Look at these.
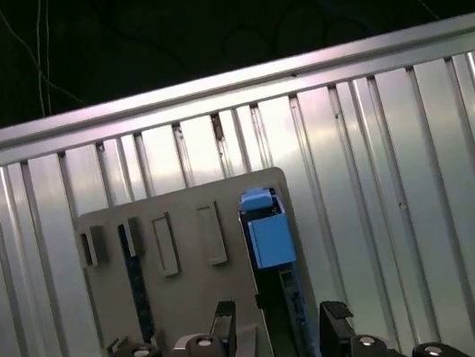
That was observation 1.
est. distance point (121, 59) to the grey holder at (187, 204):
1053 mm
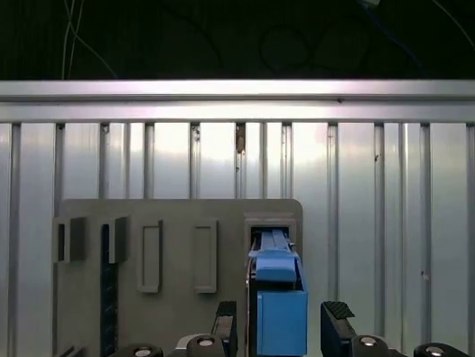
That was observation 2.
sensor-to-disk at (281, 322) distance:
146 mm
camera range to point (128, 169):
318 mm
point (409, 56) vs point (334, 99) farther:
point (409, 56)
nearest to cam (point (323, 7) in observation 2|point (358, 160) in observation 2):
point (358, 160) in observation 2
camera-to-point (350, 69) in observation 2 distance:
1128 mm
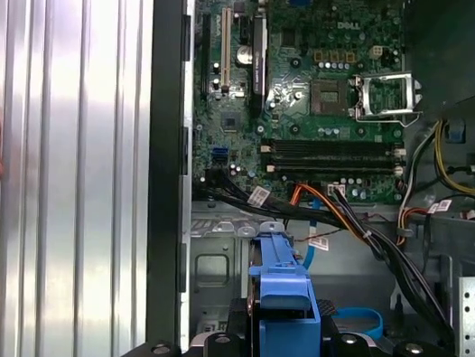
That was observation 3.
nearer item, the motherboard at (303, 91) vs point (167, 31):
point (167, 31)
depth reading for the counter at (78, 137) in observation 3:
409 mm
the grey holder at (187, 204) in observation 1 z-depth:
348 mm
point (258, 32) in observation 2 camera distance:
1154 mm
